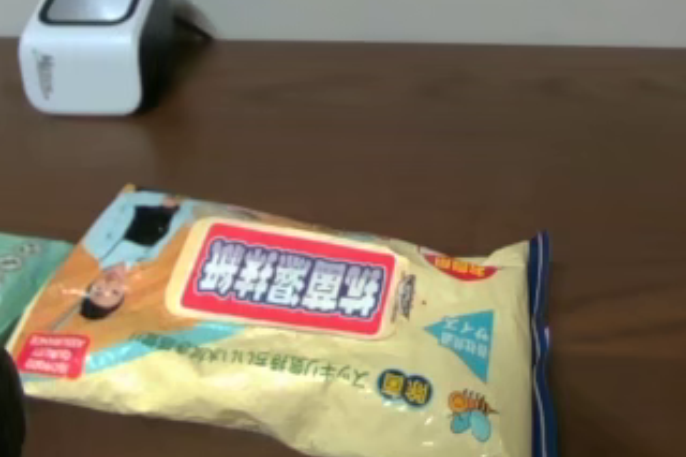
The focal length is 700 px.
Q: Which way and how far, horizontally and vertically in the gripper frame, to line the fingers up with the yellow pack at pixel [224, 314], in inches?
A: left: 2.1 inches, then down: 4.0 inches
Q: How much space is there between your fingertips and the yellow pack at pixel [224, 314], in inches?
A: 7.3 inches
